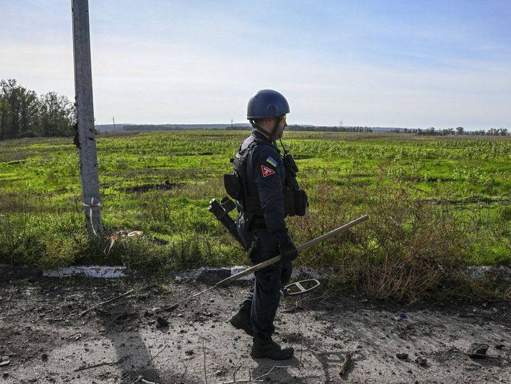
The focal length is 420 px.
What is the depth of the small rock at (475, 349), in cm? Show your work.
Edges: (467, 350), (487, 350)
True size ≈ 18.5 cm
Apparent size = 487 - 467 = 20 px
Distance from the camera = focal length · true size / apparent size = 420 · 18.5 / 20 = 388.5 cm
